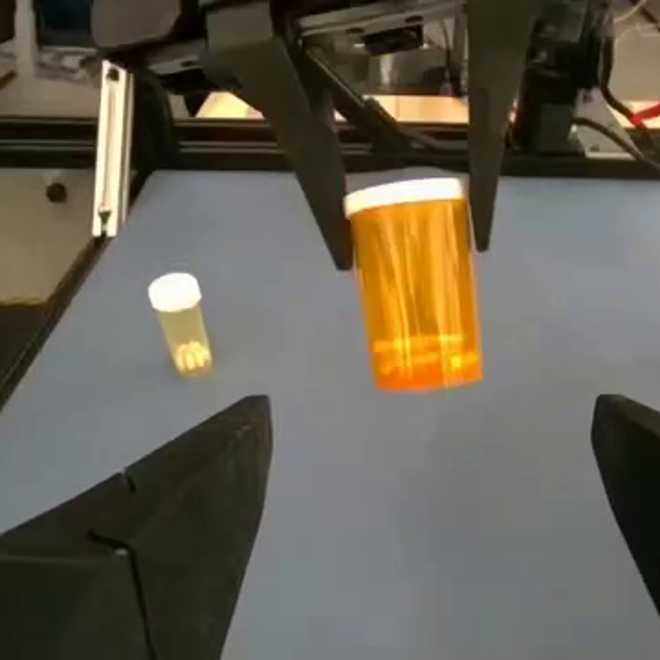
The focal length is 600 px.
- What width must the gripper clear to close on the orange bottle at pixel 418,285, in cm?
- approximately 3.7 centimeters
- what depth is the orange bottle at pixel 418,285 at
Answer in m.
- approximately 0.190 meters
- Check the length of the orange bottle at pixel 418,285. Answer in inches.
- approximately 2.6 inches
